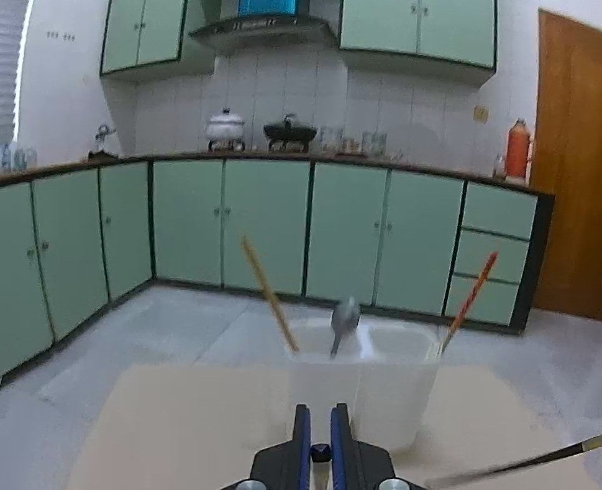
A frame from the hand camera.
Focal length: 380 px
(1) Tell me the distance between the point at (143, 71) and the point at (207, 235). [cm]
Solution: 122.8 centimeters.
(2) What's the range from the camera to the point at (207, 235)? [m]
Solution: 2.052 meters.
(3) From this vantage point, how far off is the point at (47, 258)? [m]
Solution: 1.317 meters.
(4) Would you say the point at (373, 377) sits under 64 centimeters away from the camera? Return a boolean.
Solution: True
